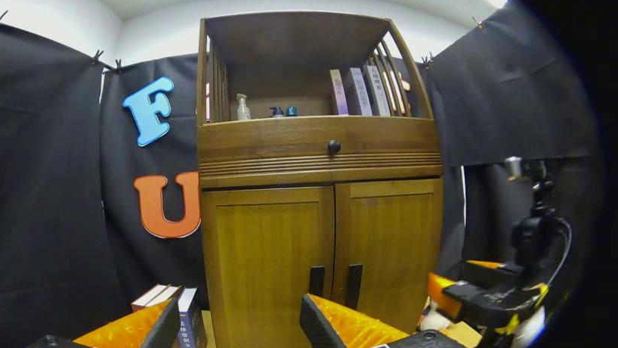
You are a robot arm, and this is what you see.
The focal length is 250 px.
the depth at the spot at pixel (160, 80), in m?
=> 0.857 m.
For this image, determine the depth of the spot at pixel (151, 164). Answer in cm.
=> 82.2 cm.
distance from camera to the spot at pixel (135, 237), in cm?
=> 76.8 cm.
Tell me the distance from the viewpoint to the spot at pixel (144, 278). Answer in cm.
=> 76.0 cm.
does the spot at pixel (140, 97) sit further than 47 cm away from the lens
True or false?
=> True.
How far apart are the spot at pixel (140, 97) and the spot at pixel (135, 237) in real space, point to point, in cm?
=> 70.3 cm.
